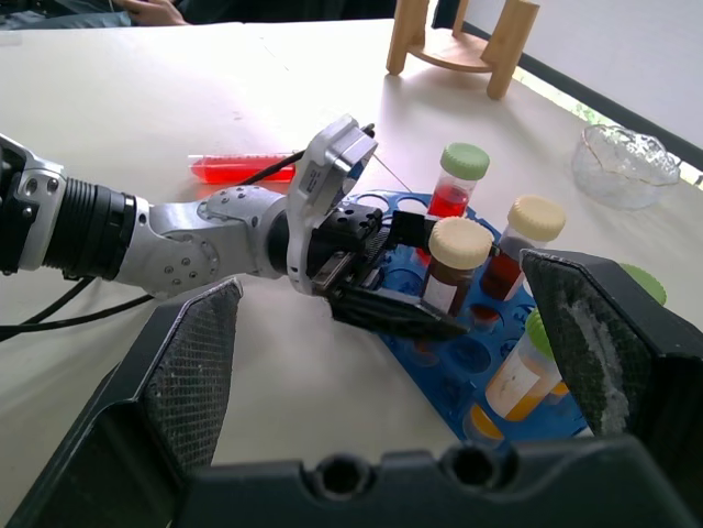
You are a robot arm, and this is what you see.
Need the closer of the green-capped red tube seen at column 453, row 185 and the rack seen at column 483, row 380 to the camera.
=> The rack is nearer.
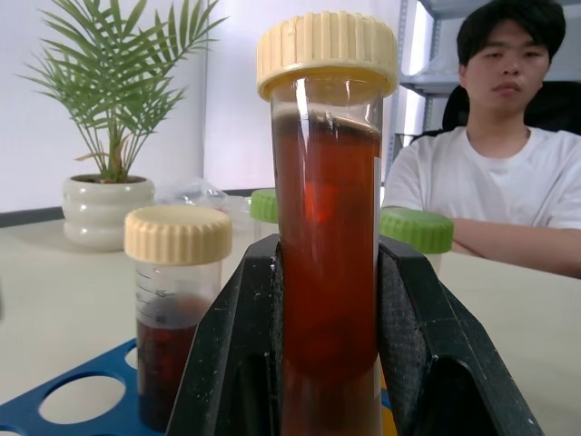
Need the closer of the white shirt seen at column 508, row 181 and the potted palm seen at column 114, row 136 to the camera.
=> The potted palm is nearer.
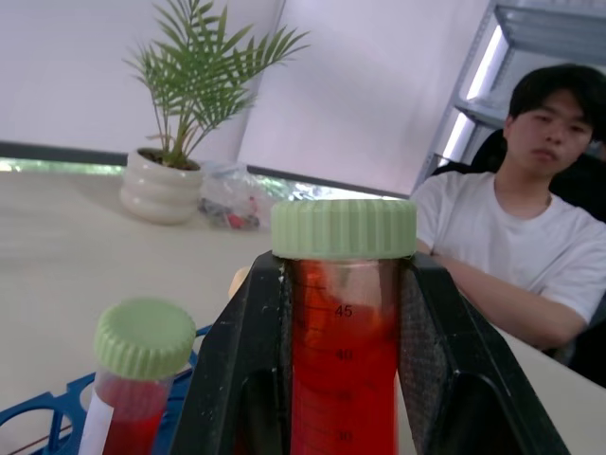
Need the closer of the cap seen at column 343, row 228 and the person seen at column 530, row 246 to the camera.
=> The cap is nearer.
